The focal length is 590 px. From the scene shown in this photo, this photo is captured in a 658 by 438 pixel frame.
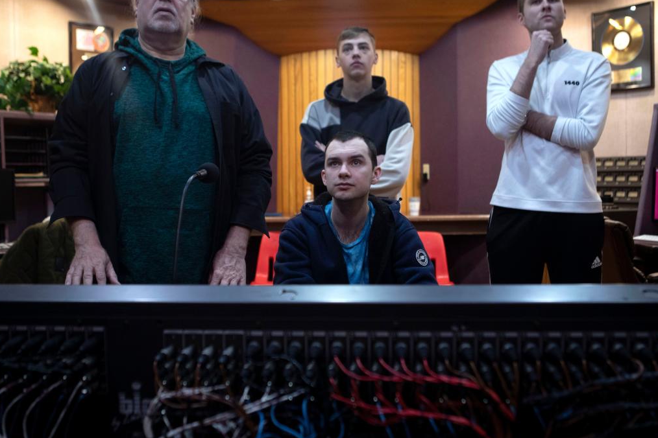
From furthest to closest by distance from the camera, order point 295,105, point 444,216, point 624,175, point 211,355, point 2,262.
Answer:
point 295,105, point 624,175, point 444,216, point 2,262, point 211,355

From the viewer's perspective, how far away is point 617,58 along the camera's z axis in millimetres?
5383

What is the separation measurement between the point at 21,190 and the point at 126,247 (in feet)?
14.2

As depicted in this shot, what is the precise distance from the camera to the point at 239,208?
163 cm

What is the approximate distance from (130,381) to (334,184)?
3.63ft

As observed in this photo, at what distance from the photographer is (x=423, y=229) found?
4.20 m

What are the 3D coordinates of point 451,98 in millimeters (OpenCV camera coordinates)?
(1309, -1288, 6262)

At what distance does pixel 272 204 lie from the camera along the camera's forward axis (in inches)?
277

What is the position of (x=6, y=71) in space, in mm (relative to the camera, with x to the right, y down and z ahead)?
(-2539, -1161, 4616)

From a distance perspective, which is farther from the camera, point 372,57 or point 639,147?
point 639,147

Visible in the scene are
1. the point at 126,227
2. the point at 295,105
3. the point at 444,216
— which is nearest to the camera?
the point at 126,227

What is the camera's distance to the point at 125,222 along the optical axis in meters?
1.58

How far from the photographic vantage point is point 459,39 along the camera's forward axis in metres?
6.09

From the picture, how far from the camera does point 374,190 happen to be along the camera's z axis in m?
2.45

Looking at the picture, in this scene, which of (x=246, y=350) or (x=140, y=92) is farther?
(x=140, y=92)

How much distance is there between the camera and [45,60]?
4.48 metres

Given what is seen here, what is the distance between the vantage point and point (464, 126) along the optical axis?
612cm

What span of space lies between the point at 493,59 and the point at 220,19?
2813mm

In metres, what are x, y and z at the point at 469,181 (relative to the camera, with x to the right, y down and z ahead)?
(1.48, -0.40, 6.17)

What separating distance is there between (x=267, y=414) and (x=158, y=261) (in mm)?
893

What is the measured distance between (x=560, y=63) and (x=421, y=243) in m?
0.81

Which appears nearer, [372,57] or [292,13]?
[372,57]

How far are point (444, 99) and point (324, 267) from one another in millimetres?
5031
